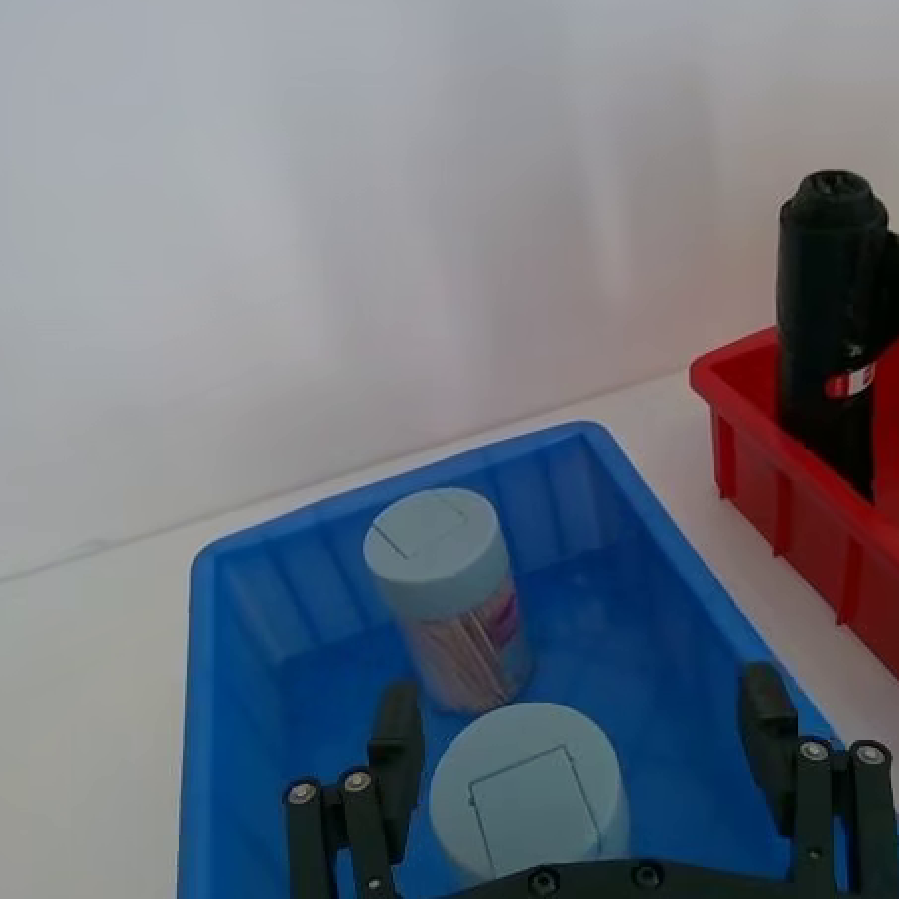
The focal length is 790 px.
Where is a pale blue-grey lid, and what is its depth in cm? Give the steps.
Pixel: (435, 552)
Endpoints: (373, 575), (501, 532)
Size in pixels = √((501 − 373)² + (575 − 532)²) = 135 px
Physical size ≈ 4.5 cm
Depth = focal length × physical size / size in pixels = 790 × 4.5 / 135 = 26.3 cm
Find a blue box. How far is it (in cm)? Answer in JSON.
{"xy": [643, 643], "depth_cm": 31.6}
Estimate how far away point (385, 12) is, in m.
0.34
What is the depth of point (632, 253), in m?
0.44
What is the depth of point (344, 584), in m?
0.33
